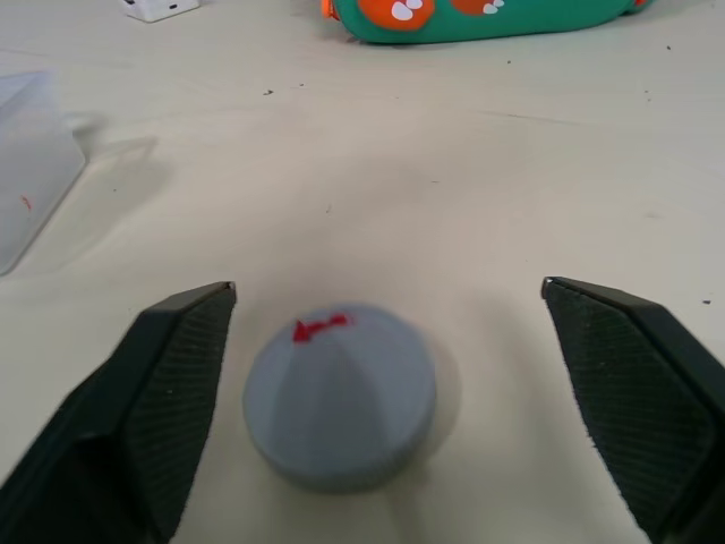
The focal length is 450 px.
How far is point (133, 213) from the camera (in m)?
0.21
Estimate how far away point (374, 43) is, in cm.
34.8
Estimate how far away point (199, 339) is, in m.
0.08
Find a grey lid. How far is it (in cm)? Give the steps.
Pixel: (340, 394)
Edges: (242, 398), (435, 398)
Size in the image = 435 - 242 = 193 px
Actual size: about 4.9 cm
Depth = focal length * actual size / size in the image = 450 * 4.9 / 193 = 11.4 cm
